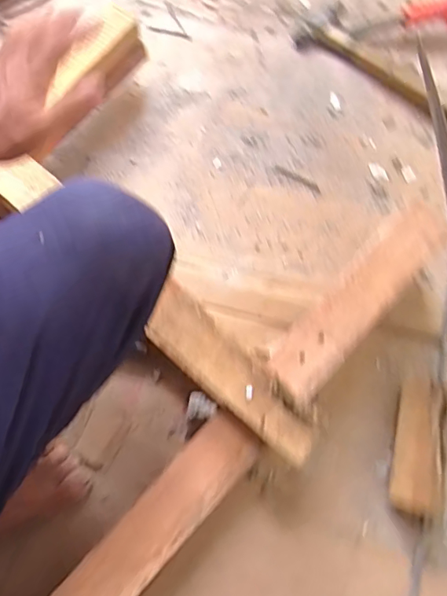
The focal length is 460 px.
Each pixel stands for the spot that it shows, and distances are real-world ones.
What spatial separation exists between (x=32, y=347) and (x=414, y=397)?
460mm

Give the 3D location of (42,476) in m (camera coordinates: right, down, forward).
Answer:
(-0.215, 0.211, 0.560)

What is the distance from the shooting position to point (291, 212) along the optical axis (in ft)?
2.198

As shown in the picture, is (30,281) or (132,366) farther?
(132,366)

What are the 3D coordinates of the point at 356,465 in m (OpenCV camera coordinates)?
(0.162, 0.203, 0.595)

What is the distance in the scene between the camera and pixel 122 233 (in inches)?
12.52

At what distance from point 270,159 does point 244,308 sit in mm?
234

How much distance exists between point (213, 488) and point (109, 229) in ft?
0.969

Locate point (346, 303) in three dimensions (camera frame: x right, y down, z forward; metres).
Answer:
(0.136, 0.004, 0.521)

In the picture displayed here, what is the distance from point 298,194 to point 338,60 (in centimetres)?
24.9

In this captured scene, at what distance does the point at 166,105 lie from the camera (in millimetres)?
707

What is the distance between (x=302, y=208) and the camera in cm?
67.3

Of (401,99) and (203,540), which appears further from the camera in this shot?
(401,99)

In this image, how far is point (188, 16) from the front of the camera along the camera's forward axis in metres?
0.774

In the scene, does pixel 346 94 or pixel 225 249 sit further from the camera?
pixel 346 94

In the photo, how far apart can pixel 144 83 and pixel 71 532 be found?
631mm

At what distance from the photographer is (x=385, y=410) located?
0.605m

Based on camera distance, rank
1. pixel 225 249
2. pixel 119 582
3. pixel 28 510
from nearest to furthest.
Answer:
pixel 119 582 → pixel 28 510 → pixel 225 249

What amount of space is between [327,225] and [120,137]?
0.339 metres

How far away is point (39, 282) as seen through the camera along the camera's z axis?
1.002 feet

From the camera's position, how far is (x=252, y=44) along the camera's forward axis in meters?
0.753

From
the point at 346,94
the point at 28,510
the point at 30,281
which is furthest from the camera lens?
the point at 346,94

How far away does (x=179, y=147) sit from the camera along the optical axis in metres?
0.689
